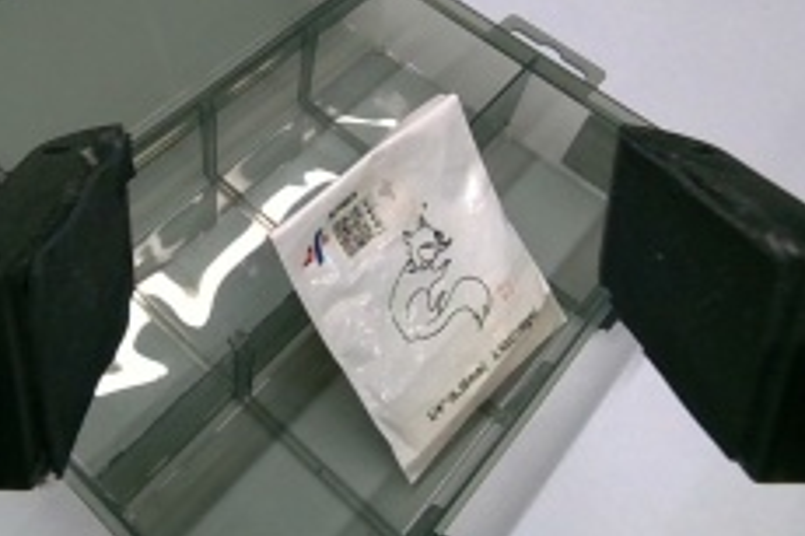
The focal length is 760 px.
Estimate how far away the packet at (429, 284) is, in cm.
22.6
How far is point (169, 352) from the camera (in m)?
0.23
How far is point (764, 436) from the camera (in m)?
0.08
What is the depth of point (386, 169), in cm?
21.9
